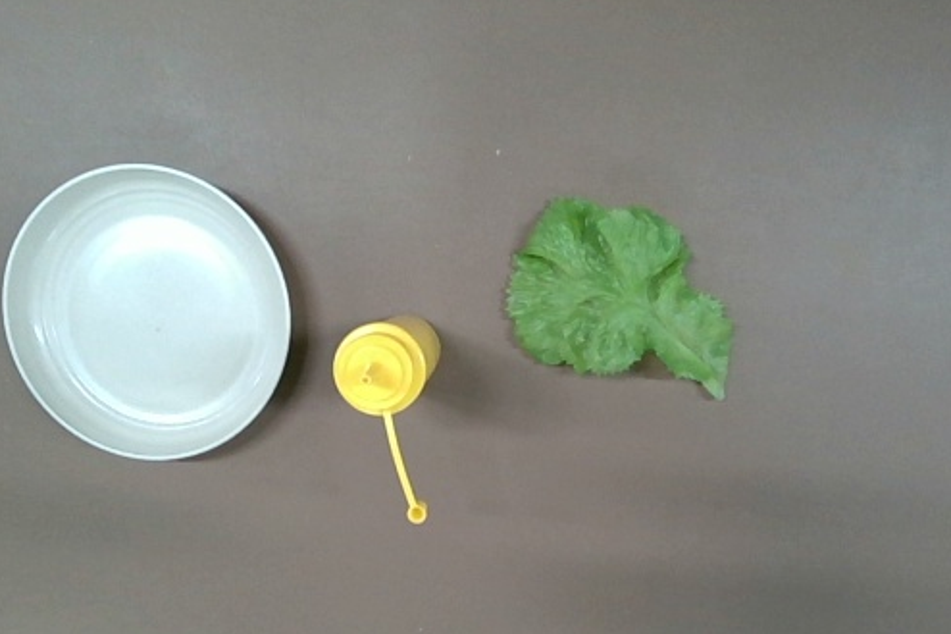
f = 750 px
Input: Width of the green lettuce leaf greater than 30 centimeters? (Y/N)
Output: N.
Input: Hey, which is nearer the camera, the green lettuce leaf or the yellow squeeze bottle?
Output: yellow squeeze bottle
